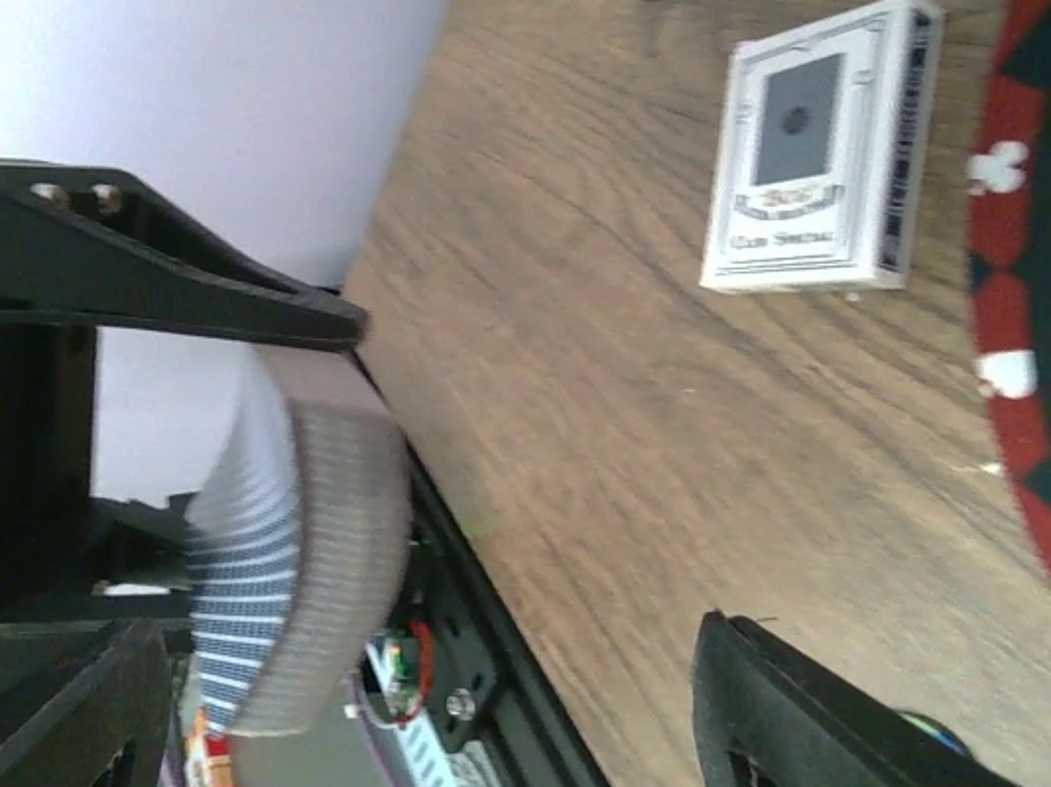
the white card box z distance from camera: 248 mm.
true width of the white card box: 68 mm.
